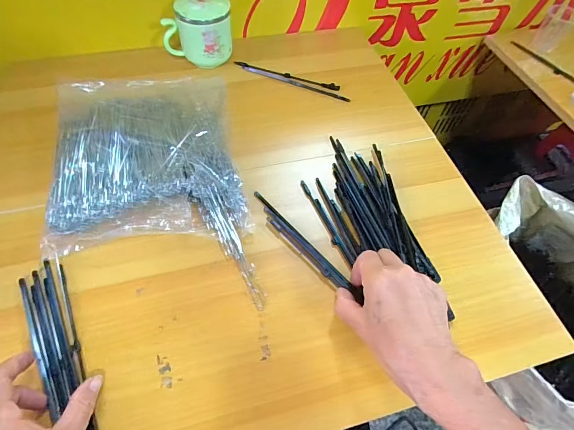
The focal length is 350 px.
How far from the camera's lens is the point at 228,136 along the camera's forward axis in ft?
1.50

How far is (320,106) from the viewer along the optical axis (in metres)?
0.52

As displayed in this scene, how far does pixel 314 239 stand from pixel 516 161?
108.6 cm

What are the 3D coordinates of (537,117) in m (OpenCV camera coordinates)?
(0.769, -0.301, 1.069)

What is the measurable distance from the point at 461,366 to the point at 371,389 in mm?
92

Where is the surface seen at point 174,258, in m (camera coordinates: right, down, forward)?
(-0.120, 0.047, 0.373)

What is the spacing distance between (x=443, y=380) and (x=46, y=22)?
95.3cm

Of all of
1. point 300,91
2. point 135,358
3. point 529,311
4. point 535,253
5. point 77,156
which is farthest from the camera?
point 535,253

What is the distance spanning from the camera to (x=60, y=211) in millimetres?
375

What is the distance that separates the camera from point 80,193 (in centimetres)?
38.1

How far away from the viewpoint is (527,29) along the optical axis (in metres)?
0.73

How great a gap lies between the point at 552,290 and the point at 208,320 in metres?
0.69

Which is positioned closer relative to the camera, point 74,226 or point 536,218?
point 74,226

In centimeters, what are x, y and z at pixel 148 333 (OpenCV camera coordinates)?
(-13.2, 11.4, 33.2)

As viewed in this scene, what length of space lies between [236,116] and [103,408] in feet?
1.21

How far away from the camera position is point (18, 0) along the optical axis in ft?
2.23

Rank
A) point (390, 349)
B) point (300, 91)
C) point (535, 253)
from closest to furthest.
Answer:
point (390, 349) < point (300, 91) < point (535, 253)

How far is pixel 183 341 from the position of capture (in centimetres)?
33.1

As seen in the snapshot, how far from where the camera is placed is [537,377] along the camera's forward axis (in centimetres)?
42.2

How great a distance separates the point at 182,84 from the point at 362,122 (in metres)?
0.27

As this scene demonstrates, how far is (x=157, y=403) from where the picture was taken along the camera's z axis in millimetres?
299

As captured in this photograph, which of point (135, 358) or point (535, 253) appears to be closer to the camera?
point (135, 358)

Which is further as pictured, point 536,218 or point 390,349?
point 536,218
